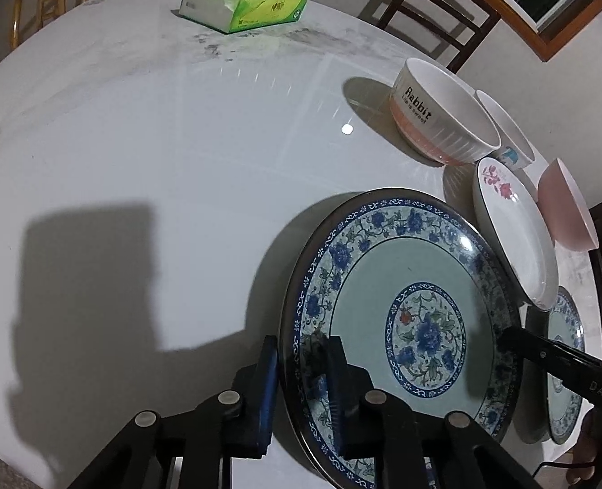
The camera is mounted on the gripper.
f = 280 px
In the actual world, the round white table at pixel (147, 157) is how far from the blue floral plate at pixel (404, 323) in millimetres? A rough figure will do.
185
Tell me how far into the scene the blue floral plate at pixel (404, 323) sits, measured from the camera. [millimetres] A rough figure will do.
151
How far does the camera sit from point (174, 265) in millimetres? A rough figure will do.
127
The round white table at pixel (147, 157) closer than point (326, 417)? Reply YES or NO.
NO.
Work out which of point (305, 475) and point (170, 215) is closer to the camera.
point (305, 475)
